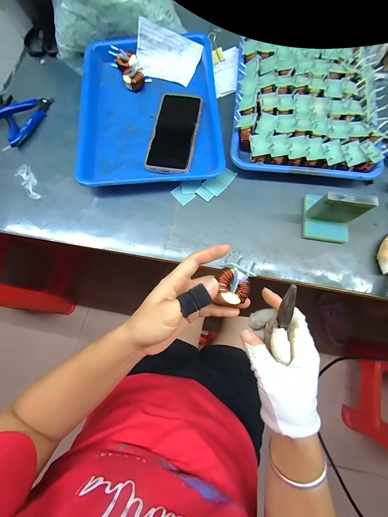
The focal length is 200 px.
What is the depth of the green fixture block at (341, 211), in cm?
29.4
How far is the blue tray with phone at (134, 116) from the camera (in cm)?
36.9
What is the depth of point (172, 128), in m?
0.352
